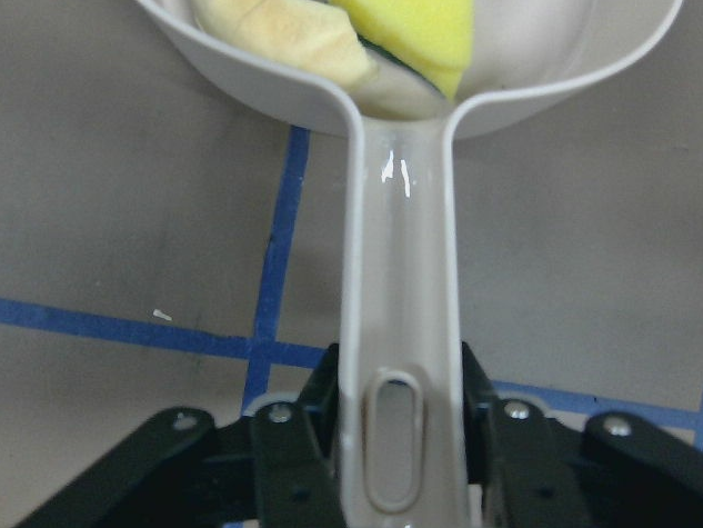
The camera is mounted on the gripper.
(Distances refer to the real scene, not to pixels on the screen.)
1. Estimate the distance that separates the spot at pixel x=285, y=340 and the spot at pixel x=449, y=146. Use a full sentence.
The direct distance between the spot at pixel x=285, y=340 and the spot at pixel x=449, y=146 works out to 12.4cm.
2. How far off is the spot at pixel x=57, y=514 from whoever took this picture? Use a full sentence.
The camera sees the spot at pixel x=57, y=514 at a depth of 8.0cm.
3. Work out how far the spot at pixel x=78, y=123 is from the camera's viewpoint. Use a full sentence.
The spot at pixel x=78, y=123 appears at a camera distance of 22.4cm.
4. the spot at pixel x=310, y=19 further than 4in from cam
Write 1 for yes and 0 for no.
1
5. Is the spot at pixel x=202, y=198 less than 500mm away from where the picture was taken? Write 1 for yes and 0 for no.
1
